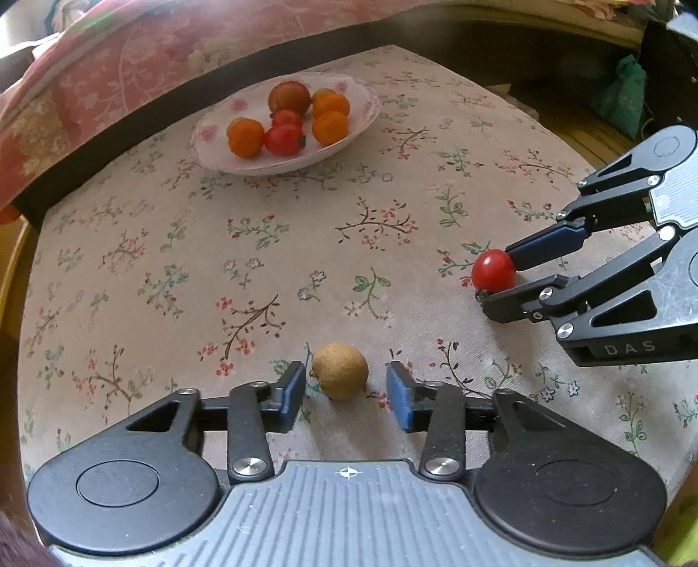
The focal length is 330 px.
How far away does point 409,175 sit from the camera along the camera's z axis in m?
0.25

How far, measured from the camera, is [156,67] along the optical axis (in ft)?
0.90

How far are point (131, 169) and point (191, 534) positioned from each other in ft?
1.32

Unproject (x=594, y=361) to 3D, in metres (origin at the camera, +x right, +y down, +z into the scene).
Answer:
(0.094, 0.025, 0.097)

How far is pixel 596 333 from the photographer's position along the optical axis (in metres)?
0.09

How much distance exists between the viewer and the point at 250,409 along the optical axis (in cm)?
9.2

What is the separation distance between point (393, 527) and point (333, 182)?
0.803 feet

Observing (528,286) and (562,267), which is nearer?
(528,286)

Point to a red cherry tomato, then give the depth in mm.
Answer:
(494, 271), 171 mm

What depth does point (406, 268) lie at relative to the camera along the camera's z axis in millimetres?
204

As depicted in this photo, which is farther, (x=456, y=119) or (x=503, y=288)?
(x=456, y=119)

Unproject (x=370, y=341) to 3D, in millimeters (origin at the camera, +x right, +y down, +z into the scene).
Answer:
(12, 26, 181)

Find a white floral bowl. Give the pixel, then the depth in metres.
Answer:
[209, 130], 0.278 metres

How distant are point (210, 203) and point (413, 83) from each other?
10.82 inches

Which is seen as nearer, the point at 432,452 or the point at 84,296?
the point at 432,452

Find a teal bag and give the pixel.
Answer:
(619, 100)

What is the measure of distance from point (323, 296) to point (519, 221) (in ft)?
0.50

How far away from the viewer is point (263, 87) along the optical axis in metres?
0.31

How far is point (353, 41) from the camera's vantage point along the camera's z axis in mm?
360

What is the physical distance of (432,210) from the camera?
226 mm

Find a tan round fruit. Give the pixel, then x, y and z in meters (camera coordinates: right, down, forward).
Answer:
(340, 371), at (-0.004, 0.036, 0.153)
